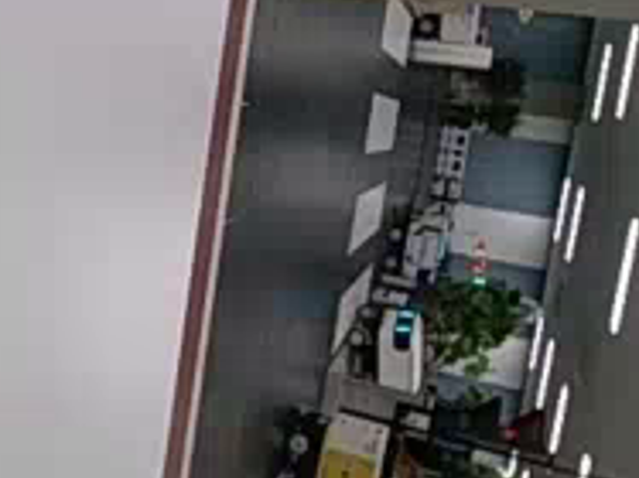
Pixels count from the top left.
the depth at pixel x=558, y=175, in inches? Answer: Roughly 530.3 inches.
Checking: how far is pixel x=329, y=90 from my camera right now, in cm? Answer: Estimated at 492.9 centimeters.
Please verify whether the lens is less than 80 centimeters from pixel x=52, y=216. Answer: yes
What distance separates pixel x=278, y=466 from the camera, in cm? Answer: Estimated at 544.9 centimeters.
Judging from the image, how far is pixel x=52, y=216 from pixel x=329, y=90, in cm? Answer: The distance is about 469.3 centimeters.
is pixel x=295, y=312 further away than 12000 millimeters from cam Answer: no
